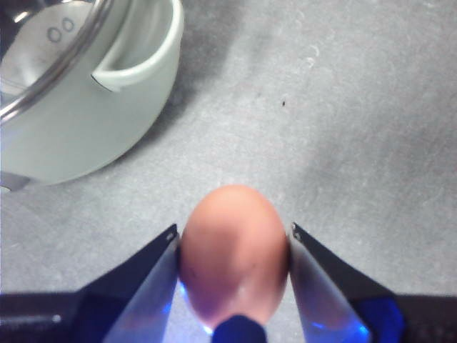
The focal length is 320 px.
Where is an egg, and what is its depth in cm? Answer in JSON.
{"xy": [233, 257], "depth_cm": 10.6}
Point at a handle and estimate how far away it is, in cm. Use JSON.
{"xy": [113, 80], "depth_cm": 18.7}
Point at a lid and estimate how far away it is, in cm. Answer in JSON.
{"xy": [45, 32], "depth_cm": 30.2}
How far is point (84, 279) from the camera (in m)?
0.290
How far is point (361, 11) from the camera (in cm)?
30.1
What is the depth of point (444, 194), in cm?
27.0
